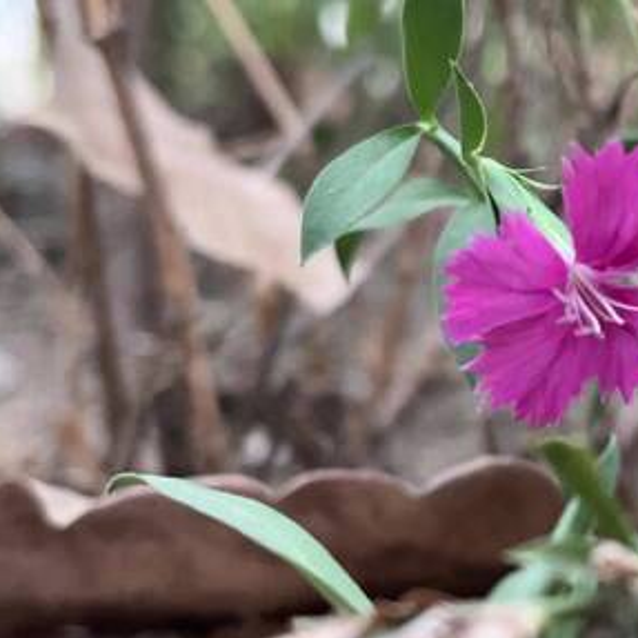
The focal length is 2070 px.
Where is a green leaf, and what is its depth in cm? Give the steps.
Pixel: (263, 534)
Edge pixels: (118, 474), (372, 603)
Apparent size = √((372 − 118)² + (603 − 474)²) = 285 px
True size ≈ 2.9 cm
Distance from the camera = focal length × true size ÷ apparent size = 2070 × 2.9 ÷ 285 = 21.1 cm
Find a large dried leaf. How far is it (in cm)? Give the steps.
Pixel: (187, 176)
Edge pixels: (54, 74), (345, 298)
Apparent size = √((345 − 54)² + (298 − 74)²) = 367 px
True size ≈ 6.8 cm
Distance from the camera = focal length × true size ÷ apparent size = 2070 × 6.8 ÷ 367 = 38.4 cm
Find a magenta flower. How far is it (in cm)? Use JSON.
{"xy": [585, 285], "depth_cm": 23.1}
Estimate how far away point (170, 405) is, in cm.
40.6
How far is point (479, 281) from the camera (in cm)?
22.3
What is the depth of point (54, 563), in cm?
26.8
